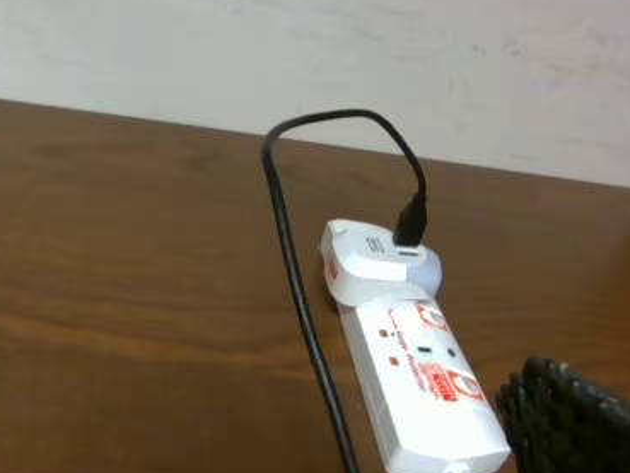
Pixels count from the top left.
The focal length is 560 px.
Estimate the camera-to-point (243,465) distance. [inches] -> Roughly 10.6 inches.
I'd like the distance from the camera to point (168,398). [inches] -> The depth is 11.4 inches.
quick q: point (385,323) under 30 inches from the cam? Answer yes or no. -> yes
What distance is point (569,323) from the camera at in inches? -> Around 17.9 inches.
